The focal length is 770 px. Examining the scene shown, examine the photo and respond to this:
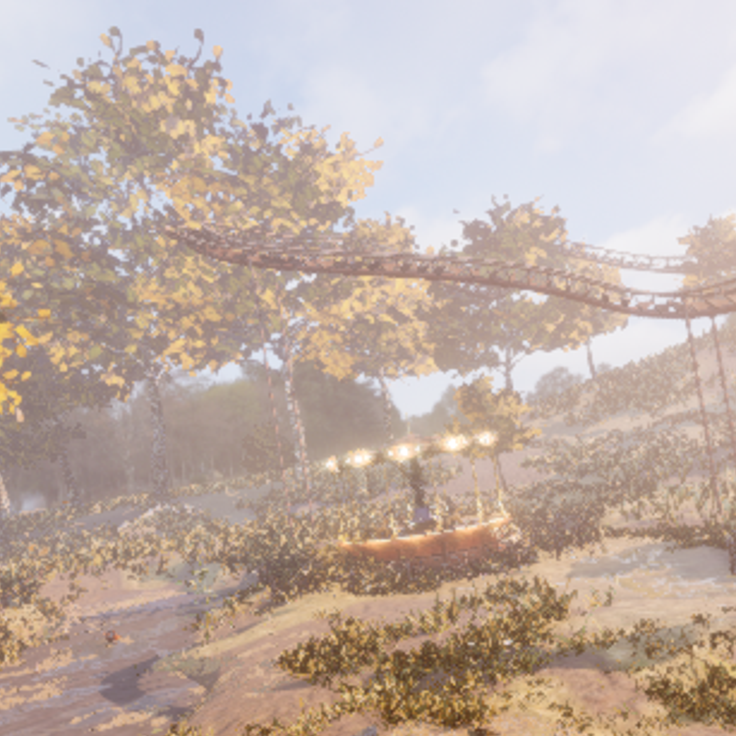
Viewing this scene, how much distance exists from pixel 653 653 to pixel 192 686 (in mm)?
11580

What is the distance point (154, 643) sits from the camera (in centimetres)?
2596

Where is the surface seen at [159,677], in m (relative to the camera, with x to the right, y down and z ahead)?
(-5.78, 8.68, 20.75)

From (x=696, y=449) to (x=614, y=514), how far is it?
14887 mm

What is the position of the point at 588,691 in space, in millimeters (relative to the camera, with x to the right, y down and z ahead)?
(3730, 5495, 12350)

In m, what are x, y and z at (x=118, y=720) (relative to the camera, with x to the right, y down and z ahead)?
(-5.70, 8.14, 17.01)

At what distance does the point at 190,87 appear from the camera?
239ft

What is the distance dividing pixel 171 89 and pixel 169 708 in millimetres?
62752

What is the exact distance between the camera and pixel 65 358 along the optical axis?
79716 mm

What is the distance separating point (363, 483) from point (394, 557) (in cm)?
3272

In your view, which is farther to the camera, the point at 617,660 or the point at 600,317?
the point at 600,317

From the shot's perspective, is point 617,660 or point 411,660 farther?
point 411,660

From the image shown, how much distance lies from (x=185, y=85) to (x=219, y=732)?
67.5 m

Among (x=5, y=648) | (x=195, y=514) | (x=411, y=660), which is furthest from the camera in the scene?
(x=195, y=514)

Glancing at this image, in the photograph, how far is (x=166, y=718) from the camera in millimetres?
16551

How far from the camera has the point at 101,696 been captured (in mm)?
19600

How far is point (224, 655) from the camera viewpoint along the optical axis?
67.3 ft

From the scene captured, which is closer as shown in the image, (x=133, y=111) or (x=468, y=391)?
(x=468, y=391)

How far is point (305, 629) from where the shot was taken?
21.7 meters

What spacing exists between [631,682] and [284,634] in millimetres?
11435

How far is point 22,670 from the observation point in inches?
984

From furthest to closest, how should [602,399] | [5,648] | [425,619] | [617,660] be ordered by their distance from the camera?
[602,399] > [5,648] > [425,619] > [617,660]

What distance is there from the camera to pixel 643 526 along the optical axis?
32.6 m
